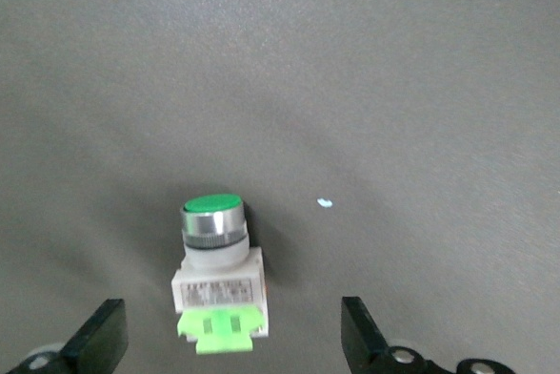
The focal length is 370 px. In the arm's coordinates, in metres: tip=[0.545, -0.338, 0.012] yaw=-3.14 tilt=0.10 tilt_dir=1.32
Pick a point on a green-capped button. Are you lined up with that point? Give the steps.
Green-capped button: pixel (217, 273)
Spot straight below the gripper: (234, 322)
Gap right in the picture: about -0.005 m
Gap up in the picture: about 0.028 m
Picture right, in the arm's axes = (cos(yaw), sin(yaw)) = (cos(-3.14), sin(-3.14)) = (-1.000, -0.002)
Picture up, in the arm's axes = (-sin(yaw), cos(yaw)) = (0.002, -1.000)
Move = gap right * picture right + gap up * picture up = -0.005 * (-1.000, -0.002) + 0.028 * (0.002, -1.000) = (0.005, -0.028) m
Goal = tip + move = (0.545, -0.338) + (0.005, -0.028) = (0.550, -0.366) m
Distance to move = sqrt(0.005^2 + (-0.028)^2) = 0.028 m
Lined up (within 0.02 m)? 0.028 >= 0.02, so no
